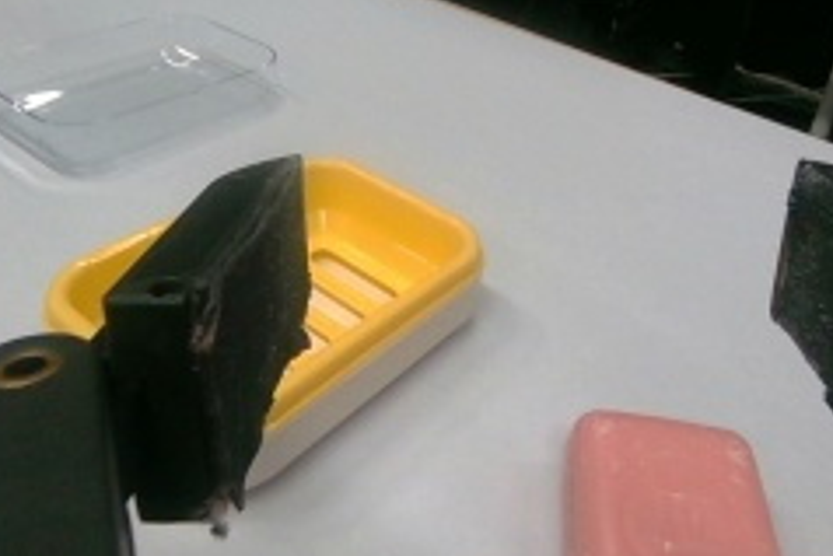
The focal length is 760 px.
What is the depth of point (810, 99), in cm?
183.4
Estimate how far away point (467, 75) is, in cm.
49.2
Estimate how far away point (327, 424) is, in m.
0.23
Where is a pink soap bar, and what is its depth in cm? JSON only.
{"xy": [666, 505], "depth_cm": 19.6}
